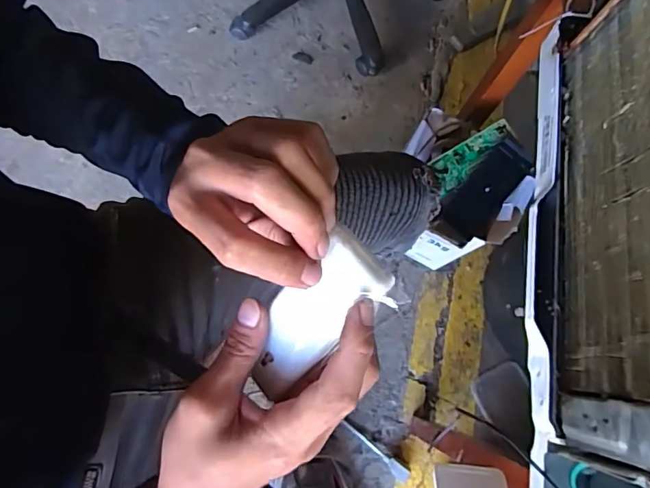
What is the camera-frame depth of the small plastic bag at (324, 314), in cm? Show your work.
Opposite edges: (254, 381), (376, 259)
Actual size across the view ≈ 10.2 cm
Size in pixels = √((376 - 254)² + (381 - 259)²) = 173 px
Focal length ≈ 480 px
Depth = focal length × actual size / size in pixels = 480 × 10.2 / 173 = 28.3 cm
